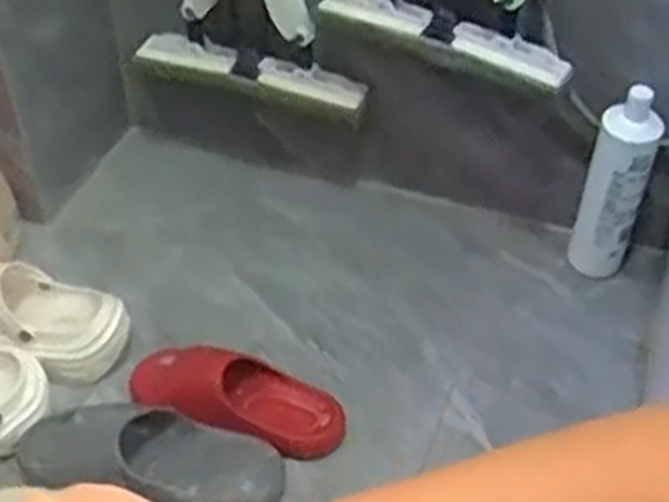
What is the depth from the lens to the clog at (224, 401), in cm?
109.6
